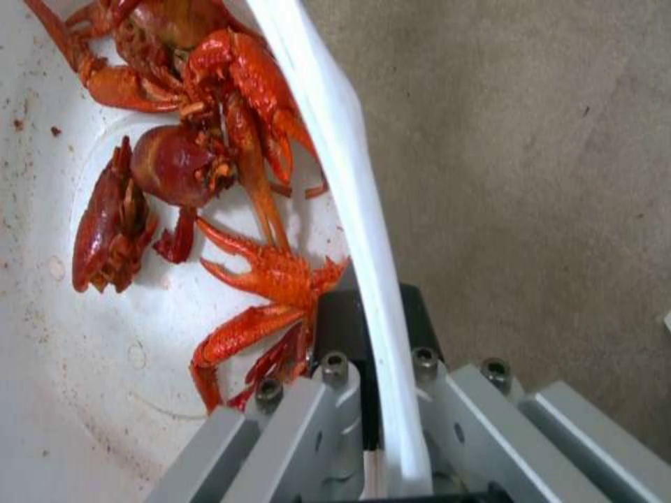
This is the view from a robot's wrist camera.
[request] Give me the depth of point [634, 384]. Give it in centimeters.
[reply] About 65.2 centimeters from the camera.
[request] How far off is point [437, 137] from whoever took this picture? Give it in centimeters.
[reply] 69.2 centimeters, roughly.
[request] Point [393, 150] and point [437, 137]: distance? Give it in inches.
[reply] Close to 3.6 inches.
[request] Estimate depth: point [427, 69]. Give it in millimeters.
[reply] Looks like 667 millimeters.
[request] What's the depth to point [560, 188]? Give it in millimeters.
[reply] Close to 621 millimeters.
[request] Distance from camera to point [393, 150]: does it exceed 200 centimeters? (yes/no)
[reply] No
